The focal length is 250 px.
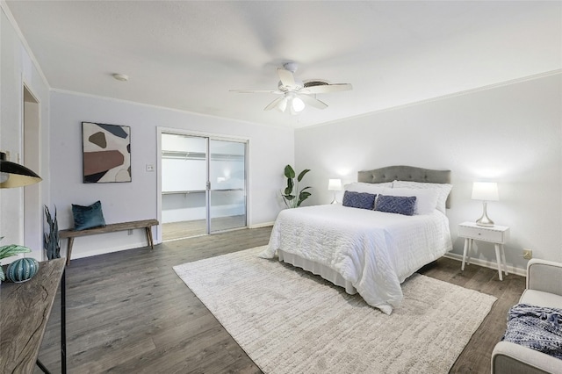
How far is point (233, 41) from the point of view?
2184mm

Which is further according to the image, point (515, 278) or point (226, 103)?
point (226, 103)

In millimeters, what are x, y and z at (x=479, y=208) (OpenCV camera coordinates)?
(2800, 303, 3449)

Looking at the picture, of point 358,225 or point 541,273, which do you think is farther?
point 358,225

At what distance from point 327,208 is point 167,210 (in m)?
4.47

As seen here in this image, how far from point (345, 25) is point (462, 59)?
4.83 feet

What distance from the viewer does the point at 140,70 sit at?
2828mm

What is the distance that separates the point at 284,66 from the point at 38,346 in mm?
2686

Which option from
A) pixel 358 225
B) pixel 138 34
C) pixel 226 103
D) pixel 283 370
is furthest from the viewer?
pixel 226 103

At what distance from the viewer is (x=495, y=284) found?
110 inches

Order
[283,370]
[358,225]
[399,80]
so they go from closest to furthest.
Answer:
[283,370] → [358,225] → [399,80]

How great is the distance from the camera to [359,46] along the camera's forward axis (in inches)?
89.7

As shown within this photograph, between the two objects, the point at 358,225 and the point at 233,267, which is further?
the point at 233,267

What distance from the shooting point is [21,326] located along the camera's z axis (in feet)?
3.01

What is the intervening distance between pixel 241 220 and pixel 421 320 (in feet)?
13.9

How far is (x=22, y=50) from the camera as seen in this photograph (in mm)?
2184

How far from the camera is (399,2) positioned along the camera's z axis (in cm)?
171

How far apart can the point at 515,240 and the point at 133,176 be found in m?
5.62

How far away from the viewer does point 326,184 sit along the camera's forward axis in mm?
5738

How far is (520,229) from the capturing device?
3.10 metres

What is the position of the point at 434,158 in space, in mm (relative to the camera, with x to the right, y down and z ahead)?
(2421, -451, 3871)

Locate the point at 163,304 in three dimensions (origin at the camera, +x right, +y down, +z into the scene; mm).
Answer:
(-1140, 1140, 2383)

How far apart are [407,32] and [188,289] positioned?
325cm
